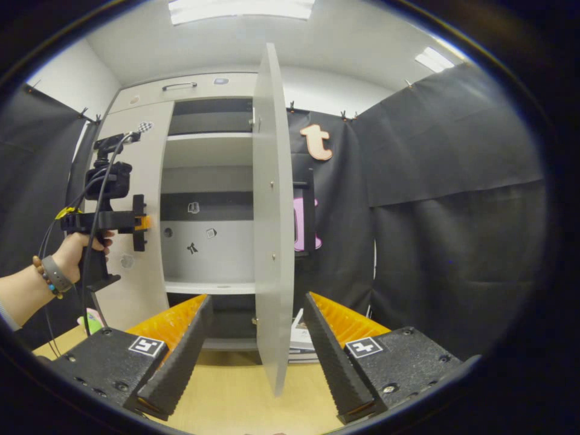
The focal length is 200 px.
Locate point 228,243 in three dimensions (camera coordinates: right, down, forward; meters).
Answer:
(-0.237, 0.114, 0.720)

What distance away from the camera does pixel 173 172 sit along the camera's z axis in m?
0.660

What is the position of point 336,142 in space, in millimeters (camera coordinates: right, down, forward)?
(331, -566, 1189)

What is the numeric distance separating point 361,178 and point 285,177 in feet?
3.663

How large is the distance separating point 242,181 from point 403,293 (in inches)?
44.21

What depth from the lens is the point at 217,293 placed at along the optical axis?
17.76 inches

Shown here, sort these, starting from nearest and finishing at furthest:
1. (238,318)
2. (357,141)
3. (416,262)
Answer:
(238,318), (416,262), (357,141)

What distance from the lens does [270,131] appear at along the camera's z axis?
0.242 m

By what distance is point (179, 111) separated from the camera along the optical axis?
0.468 m

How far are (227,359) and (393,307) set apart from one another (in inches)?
39.96

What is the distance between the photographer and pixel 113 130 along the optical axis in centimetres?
33.1

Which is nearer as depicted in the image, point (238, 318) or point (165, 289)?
point (165, 289)

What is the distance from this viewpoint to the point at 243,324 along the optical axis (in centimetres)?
58.3

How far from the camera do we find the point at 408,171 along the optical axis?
2.947 feet

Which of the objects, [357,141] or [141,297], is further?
[357,141]

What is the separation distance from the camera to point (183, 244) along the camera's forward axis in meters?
0.672

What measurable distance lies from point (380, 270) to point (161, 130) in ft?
4.419
